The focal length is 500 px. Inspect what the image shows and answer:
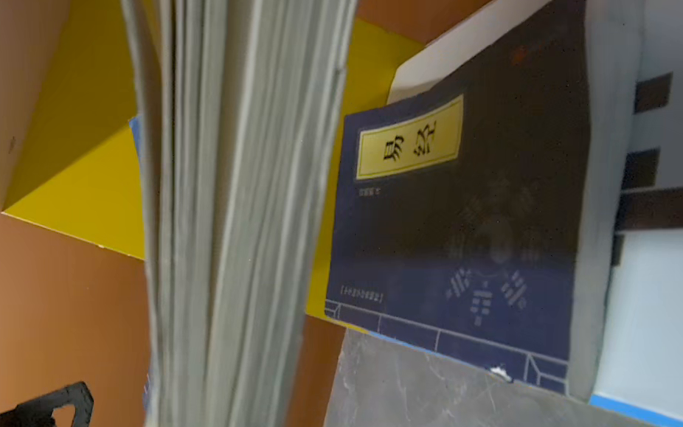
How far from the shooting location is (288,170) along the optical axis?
61 mm

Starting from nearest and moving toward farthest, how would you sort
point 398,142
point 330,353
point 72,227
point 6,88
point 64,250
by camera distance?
point 6,88 < point 72,227 < point 398,142 < point 64,250 < point 330,353

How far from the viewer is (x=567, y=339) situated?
0.611ft

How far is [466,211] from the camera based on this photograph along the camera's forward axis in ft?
0.814

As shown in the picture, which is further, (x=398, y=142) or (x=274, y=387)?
(x=398, y=142)

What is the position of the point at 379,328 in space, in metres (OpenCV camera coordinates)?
(0.017, 0.058, 0.286)

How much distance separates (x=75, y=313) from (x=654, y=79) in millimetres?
629

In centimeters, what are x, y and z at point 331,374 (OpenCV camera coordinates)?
(-2.1, 20.7, 70.9)

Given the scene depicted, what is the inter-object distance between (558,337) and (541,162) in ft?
0.195

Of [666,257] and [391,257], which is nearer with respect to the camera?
[666,257]

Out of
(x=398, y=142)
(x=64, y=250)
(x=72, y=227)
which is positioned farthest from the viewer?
(x=64, y=250)

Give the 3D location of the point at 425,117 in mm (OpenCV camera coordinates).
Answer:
(42, -50, 299)

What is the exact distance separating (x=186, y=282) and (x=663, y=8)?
0.208 metres

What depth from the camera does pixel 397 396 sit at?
1.834ft

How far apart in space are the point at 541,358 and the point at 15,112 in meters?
0.255

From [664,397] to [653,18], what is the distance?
0.119 metres

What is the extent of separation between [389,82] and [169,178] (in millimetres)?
342

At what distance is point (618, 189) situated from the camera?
0.197m

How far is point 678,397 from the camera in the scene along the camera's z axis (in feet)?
0.550

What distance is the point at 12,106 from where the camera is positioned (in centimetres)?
22.2

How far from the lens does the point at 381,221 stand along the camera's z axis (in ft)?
1.023

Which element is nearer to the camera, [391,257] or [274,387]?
[274,387]

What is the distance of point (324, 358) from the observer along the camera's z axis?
2.297 ft
